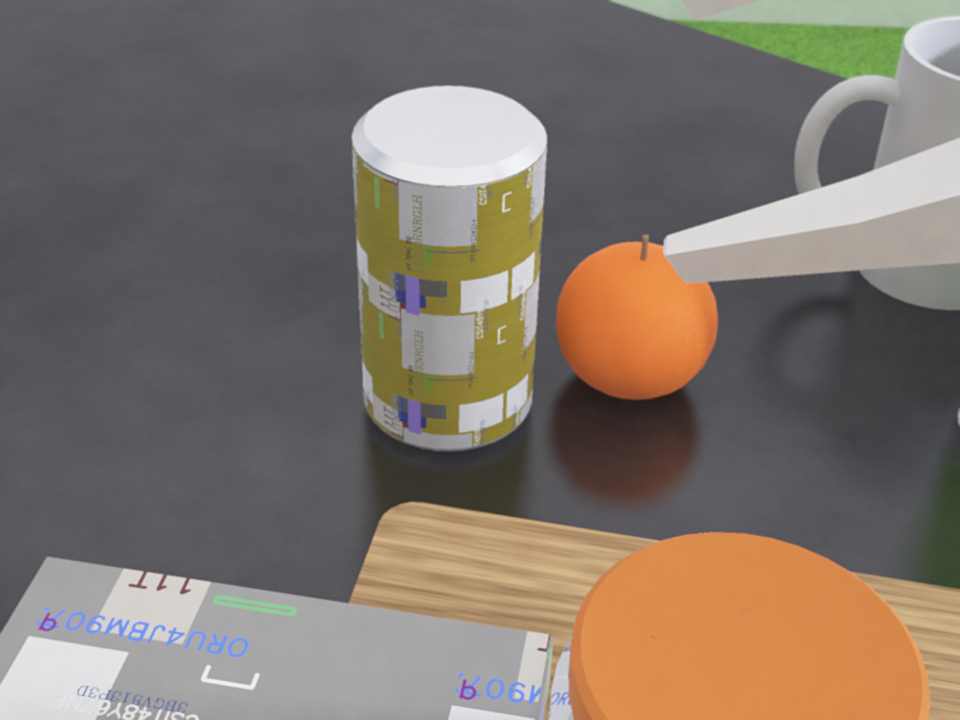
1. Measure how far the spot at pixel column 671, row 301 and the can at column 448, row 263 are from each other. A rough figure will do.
10 cm
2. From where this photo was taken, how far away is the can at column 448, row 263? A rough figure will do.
44 cm
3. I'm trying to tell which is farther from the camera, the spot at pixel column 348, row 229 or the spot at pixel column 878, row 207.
The spot at pixel column 348, row 229
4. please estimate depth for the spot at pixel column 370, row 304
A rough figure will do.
47 cm
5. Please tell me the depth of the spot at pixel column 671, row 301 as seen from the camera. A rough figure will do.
49 cm
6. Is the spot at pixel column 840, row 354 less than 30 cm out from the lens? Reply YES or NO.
NO
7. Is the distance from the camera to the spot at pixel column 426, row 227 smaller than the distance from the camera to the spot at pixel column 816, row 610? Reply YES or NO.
NO
